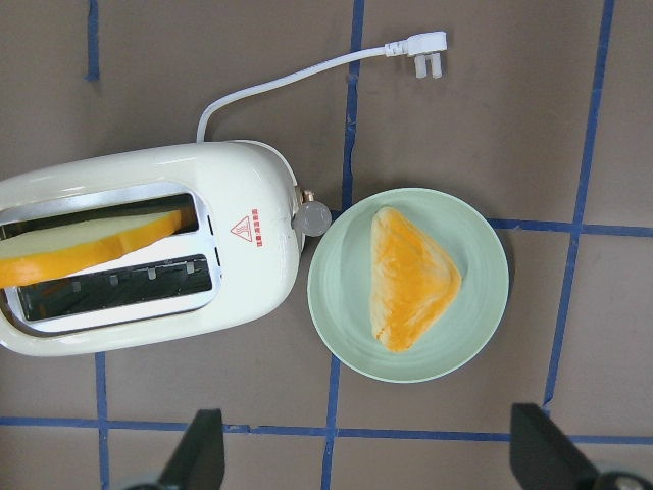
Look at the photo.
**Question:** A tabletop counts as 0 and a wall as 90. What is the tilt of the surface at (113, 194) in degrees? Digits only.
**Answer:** 19

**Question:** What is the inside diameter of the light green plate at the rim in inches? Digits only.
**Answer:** 8

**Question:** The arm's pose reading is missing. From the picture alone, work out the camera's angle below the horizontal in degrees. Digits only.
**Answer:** 79

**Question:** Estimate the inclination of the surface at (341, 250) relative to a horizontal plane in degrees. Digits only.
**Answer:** 17

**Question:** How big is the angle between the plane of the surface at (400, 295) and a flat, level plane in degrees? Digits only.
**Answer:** 8

